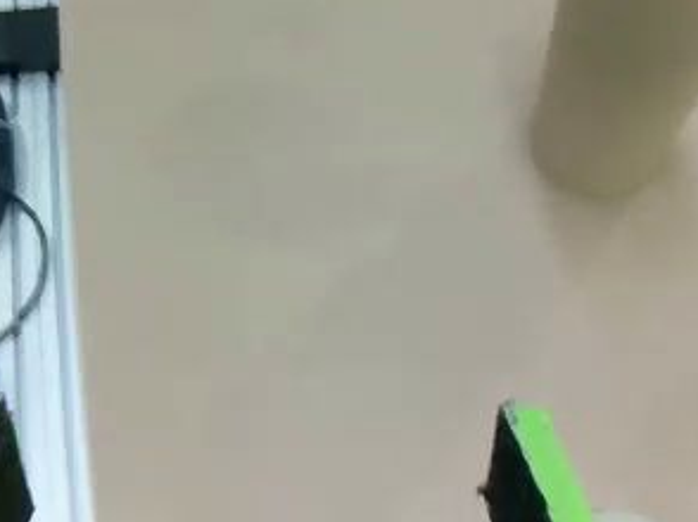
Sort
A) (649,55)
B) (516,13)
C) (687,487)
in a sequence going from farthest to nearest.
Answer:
(516,13), (687,487), (649,55)

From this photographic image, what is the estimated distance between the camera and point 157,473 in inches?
13.69

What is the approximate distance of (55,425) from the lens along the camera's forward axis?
50.0 cm

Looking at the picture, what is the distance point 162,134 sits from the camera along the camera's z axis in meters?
0.421

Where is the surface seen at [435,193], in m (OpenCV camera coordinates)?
(0.042, -0.032, 0.410)

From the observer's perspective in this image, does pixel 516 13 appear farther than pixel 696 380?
Yes

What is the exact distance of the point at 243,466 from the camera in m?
0.351

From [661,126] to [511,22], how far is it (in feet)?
0.450

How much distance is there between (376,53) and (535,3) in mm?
100

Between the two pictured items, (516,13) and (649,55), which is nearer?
(649,55)

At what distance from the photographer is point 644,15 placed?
0.949ft

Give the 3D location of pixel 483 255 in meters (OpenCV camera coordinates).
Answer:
(0.062, -0.002, 0.397)

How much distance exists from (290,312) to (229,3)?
0.188 metres

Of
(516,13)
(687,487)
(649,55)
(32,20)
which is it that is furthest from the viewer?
(32,20)

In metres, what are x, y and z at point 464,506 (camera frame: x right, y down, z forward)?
(0.049, 0.101, 0.346)

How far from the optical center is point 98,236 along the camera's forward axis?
39.5 cm

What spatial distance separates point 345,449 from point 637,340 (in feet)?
0.460

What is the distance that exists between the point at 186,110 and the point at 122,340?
0.416ft

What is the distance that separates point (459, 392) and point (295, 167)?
13.4cm

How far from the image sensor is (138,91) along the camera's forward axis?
0.433 metres

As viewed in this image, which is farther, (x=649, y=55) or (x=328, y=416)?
(x=328, y=416)

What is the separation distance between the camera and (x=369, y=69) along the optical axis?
44.2 centimetres

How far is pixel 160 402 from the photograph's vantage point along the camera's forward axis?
362 millimetres
